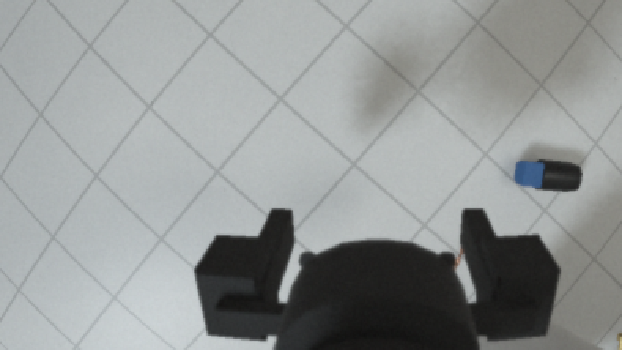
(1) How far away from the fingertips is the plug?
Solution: About 11.4 cm
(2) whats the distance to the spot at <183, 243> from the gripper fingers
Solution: About 12.3 cm
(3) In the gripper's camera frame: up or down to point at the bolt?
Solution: Down
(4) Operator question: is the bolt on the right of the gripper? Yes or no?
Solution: Yes
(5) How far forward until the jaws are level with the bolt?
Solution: About 5.8 cm
